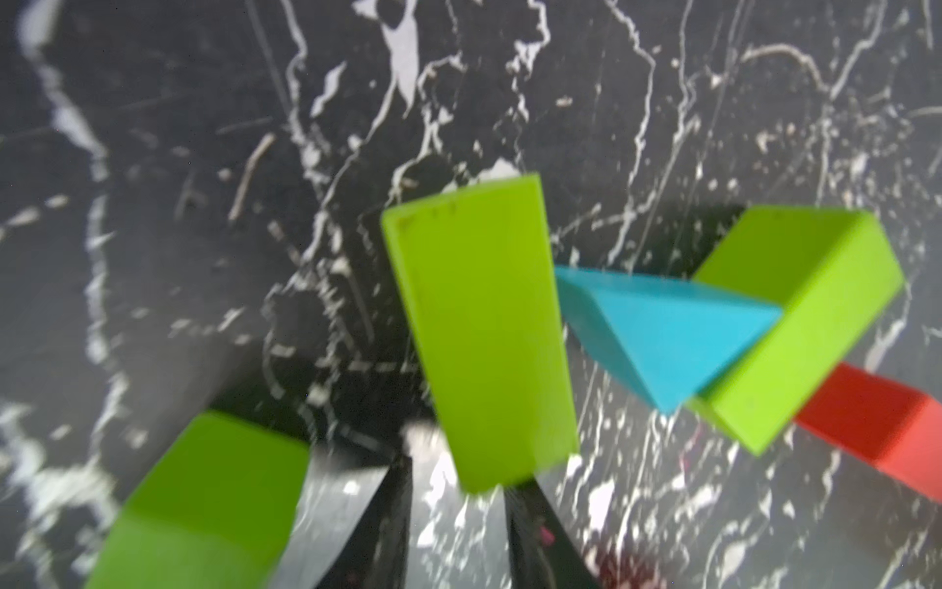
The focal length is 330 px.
Prompt: In image terms, is the teal triangle at (663,332) left of the end effector? (yes/no)
Response: No

Prompt: To get the teal triangle at (663,332) straight ahead of the gripper, up or down in its camera view?
Response: Up from the camera's view.

